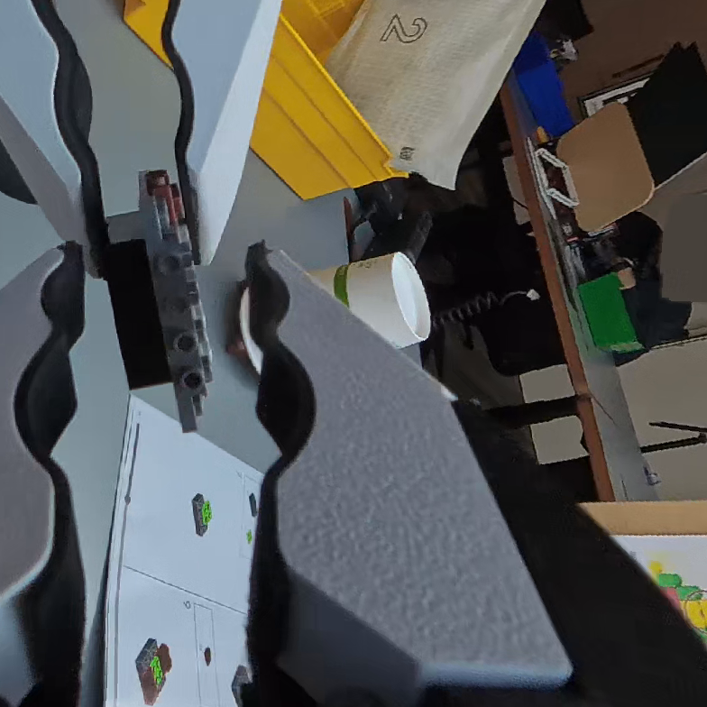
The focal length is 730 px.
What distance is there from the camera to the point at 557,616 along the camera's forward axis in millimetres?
76

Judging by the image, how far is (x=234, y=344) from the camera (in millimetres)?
515

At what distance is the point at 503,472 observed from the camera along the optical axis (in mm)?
90

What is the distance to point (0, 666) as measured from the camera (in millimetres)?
65

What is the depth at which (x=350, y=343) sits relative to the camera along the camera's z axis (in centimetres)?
10.7

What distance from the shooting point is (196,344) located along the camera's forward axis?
0.462ft

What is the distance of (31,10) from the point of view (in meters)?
0.123
